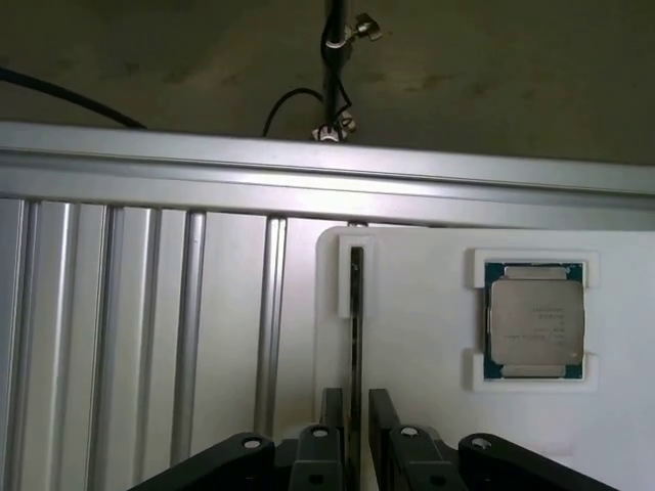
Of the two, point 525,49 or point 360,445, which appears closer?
point 360,445

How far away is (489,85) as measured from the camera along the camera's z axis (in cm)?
108.7

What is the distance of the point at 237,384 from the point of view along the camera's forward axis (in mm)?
196

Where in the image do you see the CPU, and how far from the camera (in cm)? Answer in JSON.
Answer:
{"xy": [535, 319], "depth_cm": 17.8}

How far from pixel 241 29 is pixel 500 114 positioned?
2.421 feet

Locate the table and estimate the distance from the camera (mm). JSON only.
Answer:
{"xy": [102, 337], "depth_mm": 196}

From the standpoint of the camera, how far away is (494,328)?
179mm

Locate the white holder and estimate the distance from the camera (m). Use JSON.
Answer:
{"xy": [410, 337], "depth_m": 0.191}

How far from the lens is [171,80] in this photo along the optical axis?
3.495 ft

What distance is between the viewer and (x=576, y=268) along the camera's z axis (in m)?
0.181

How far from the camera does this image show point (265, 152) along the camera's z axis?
19.9cm

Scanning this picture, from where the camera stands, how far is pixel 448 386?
0.623 feet

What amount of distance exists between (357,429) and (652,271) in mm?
161

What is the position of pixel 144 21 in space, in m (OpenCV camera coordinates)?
(-0.489, -0.614, 1.072)

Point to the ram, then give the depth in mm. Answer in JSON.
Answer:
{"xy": [356, 307], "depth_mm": 170}

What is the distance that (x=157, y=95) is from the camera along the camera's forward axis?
41.80 inches

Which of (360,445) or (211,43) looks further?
(211,43)

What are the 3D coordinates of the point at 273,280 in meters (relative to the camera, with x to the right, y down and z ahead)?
(-0.026, 0.015, 0.198)

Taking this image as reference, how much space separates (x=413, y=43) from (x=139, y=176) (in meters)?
1.086

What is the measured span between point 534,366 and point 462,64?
1.102 m

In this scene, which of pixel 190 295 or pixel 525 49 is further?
pixel 525 49

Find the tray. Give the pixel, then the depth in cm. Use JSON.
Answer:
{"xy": [430, 410], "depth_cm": 19.0}
